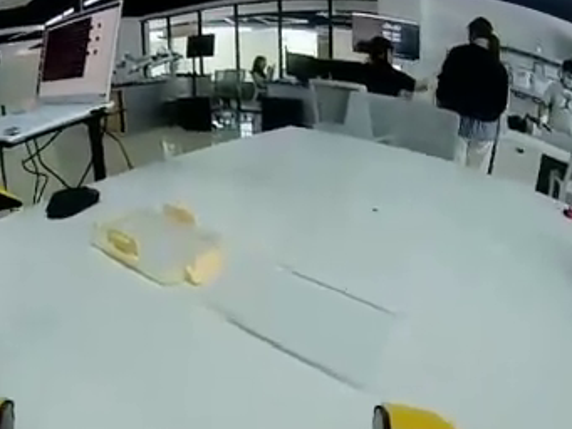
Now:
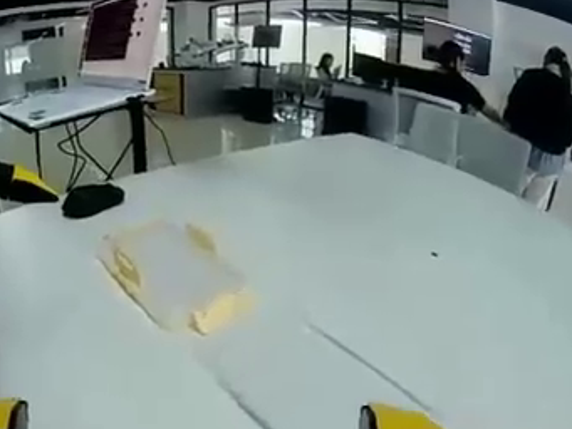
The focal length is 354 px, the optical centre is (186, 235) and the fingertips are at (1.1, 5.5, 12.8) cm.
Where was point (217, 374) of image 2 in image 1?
[218, 310]
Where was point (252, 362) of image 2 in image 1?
[243, 297]
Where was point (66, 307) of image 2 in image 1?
[72, 282]
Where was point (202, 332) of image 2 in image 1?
[195, 283]
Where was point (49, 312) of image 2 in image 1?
[57, 288]
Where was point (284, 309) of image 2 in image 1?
[260, 258]
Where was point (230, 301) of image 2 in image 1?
[215, 254]
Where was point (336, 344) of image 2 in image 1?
[310, 279]
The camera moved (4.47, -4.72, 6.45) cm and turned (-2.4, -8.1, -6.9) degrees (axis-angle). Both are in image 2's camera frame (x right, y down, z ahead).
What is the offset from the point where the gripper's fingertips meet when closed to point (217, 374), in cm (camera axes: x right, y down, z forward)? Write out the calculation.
Match in image 1: (218, 310)
Lens distortion: too large to triangulate
Depth by eye ≈ 26.8 cm
Right of the camera ≈ 2.5 cm
Down from the camera ≈ 11.2 cm
Offset = (right, down, depth) - fingertips = (2.5, 11.2, 26.8) - (1.1, 5.5, 12.8) = (1.4, 5.7, 14.0) cm
Between the fingers? no
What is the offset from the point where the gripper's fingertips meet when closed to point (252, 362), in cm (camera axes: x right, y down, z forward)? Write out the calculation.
Match in image 1: (243, 297)
Lens distortion: too large to triangulate
Depth by eye ≈ 27.7 cm
Right of the camera ≈ 5.5 cm
Down from the camera ≈ 10.6 cm
Offset = (right, down, depth) - fingertips = (5.5, 10.6, 27.7) - (1.1, 5.5, 12.8) = (4.4, 5.1, 14.9) cm
Between the fingers? no
